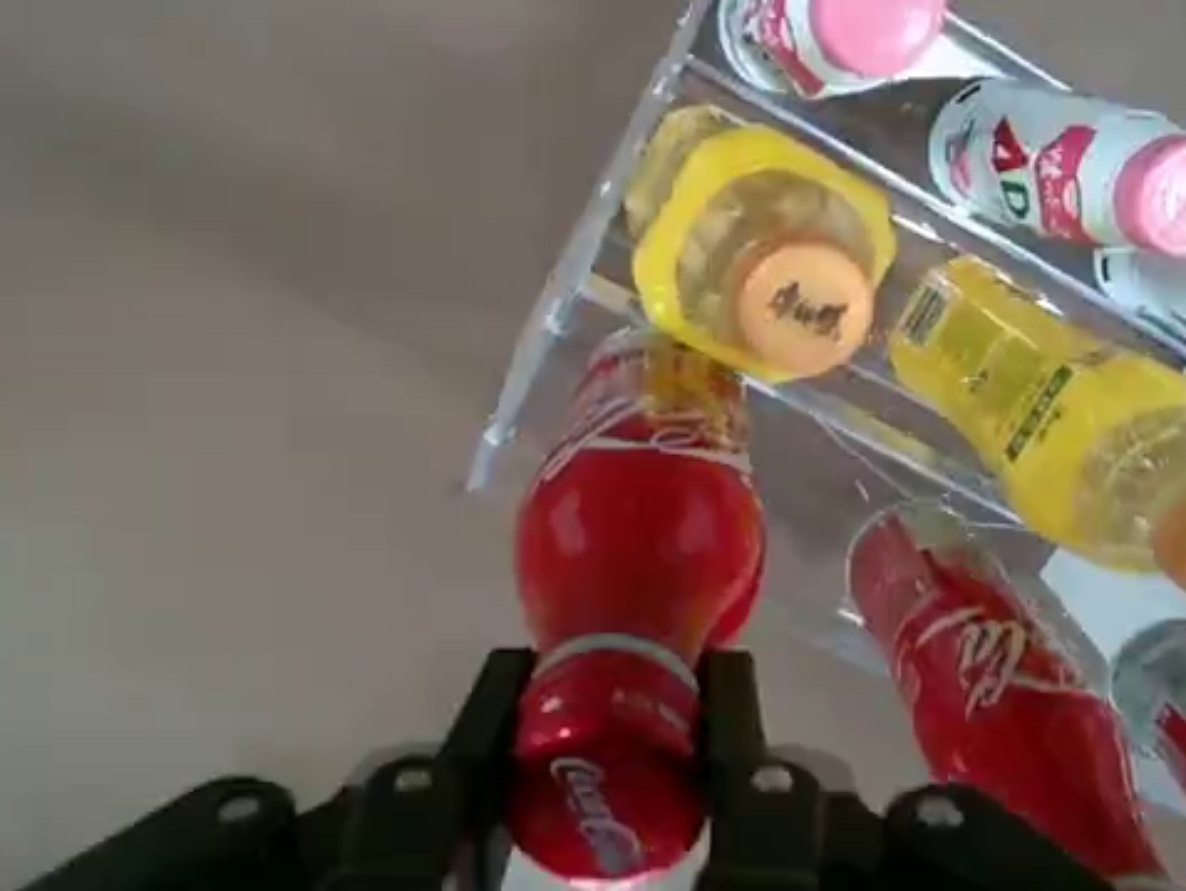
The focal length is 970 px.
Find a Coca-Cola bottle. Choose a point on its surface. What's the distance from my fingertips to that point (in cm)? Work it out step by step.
Where the fingertips would meet: at (623, 701), depth ≈ 15.6 cm
Coca-Cola bottle: at (638, 529), depth ≈ 16.8 cm
Forward = object depth − fingertip depth = 16.8 − 15.6 = 1.2 cm
Right of the fingertips ≈ 0.2 cm
Down from the fingertips ≈ -2.6 cm
Straight-line distance = √(forward² + right² + down²) = √(1.2² + 0.2² + (-2.6)²) = 2.9 cm
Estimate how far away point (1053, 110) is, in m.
0.38
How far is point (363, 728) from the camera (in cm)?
59.5
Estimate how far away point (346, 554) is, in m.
0.56
